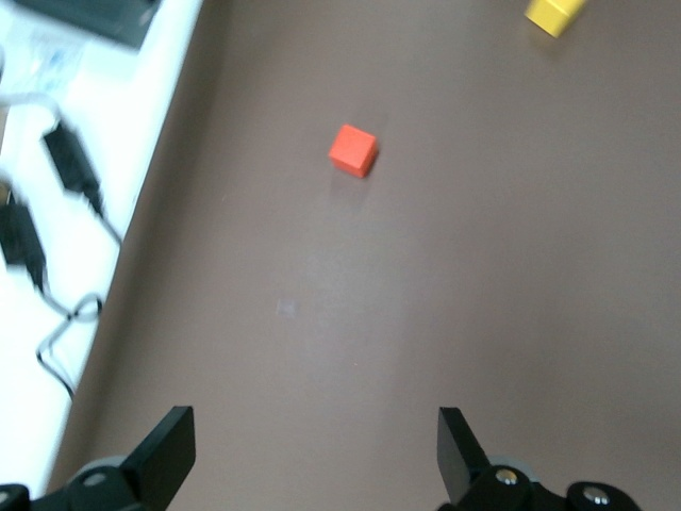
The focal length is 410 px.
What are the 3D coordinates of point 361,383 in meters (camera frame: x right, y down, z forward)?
(0.025, 0.176, 0.587)

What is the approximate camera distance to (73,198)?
0.656 meters

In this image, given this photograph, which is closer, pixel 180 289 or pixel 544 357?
pixel 544 357

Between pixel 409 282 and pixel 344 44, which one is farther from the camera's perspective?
pixel 344 44

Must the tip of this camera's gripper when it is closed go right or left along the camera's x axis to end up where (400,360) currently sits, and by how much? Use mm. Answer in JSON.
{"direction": "right", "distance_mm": 91}

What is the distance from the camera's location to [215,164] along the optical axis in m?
0.643

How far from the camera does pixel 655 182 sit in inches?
22.10

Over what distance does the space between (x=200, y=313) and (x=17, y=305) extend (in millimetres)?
306

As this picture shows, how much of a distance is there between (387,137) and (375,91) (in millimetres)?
76

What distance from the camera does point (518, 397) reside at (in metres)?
0.560

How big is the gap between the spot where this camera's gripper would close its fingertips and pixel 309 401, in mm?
454

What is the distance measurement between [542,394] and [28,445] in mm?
769

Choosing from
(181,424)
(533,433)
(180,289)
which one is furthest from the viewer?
(180,289)

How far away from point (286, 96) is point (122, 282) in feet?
1.274

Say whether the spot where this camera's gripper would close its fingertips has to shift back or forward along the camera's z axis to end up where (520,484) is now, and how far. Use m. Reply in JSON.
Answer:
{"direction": "back", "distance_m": 0.064}

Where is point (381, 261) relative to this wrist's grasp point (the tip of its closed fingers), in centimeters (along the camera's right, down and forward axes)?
(6.5, -6.0, 43.4)

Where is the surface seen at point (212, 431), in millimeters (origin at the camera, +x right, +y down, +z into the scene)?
(-195, 254, 608)

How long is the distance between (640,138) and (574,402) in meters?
0.376

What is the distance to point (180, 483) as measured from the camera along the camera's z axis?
136 mm

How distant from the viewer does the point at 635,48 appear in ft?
1.901

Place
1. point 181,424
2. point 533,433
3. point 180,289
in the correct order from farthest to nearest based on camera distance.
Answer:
point 180,289
point 533,433
point 181,424

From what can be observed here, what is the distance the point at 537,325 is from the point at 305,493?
0.403 meters

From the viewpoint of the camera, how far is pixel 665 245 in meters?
0.553

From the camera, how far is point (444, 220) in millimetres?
592

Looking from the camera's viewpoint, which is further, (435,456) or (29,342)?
(29,342)

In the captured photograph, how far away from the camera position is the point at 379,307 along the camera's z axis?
593 millimetres

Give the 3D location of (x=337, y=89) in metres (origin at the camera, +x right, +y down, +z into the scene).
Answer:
(-0.009, -0.260, 0.628)
